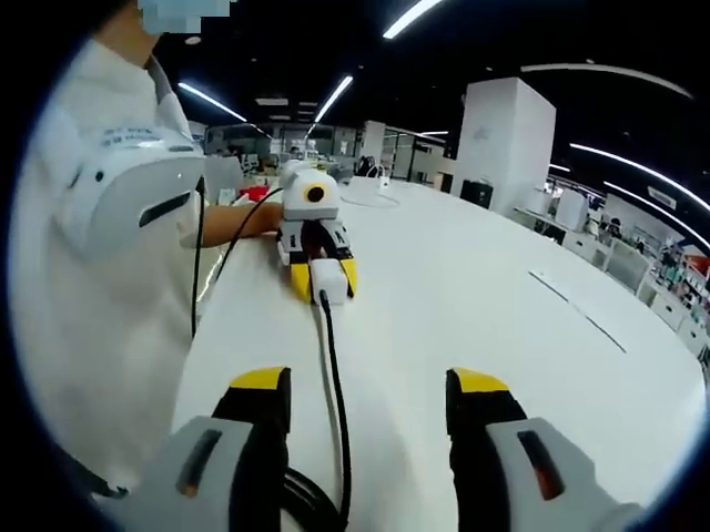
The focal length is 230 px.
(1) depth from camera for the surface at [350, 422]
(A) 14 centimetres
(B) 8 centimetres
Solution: (A) 14 centimetres
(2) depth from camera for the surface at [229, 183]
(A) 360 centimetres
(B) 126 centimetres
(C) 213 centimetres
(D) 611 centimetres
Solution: (B) 126 centimetres
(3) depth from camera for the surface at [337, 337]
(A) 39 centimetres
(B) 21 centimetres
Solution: (B) 21 centimetres
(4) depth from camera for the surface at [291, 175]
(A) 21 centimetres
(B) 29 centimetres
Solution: (B) 29 centimetres
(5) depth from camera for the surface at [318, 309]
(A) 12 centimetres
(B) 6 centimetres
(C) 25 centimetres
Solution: (C) 25 centimetres
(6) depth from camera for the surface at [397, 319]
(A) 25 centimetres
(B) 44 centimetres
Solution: (A) 25 centimetres
